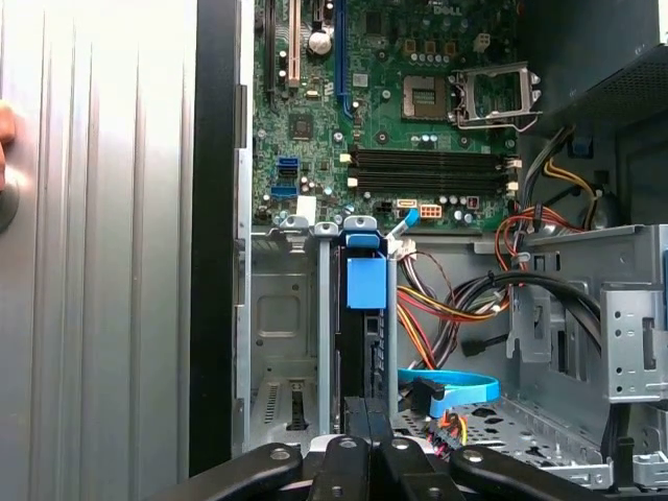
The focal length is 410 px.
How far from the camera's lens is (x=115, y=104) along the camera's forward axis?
36.1 cm

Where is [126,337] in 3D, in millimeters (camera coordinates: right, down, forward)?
(-179, 70, 354)

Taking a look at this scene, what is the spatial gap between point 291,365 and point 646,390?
0.821ft

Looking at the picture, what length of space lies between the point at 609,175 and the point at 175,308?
1.385 feet

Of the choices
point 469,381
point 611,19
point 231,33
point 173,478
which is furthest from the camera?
point 173,478

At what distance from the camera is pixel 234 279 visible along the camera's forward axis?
195 mm

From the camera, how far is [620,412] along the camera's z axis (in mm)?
230

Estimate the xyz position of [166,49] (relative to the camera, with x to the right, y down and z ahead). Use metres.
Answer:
(-0.151, -0.186, 0.367)

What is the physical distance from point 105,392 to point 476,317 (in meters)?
0.31

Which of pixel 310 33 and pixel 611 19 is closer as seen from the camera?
pixel 611 19

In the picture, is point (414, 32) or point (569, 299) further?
point (414, 32)

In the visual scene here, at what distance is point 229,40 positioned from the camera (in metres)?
0.20

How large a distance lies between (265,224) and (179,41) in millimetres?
187

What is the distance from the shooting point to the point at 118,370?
352 millimetres

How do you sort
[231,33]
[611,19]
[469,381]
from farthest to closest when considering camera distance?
1. [611,19]
2. [469,381]
3. [231,33]

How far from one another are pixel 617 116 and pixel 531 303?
17.7 cm

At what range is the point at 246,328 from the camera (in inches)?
7.79

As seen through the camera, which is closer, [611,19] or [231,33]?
[231,33]

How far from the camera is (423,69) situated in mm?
370

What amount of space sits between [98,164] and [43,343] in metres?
0.16

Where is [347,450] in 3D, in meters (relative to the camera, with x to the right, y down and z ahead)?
(0.003, 0.053, 0.111)

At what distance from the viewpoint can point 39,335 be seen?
1.135 ft

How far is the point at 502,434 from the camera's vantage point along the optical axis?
28.3cm
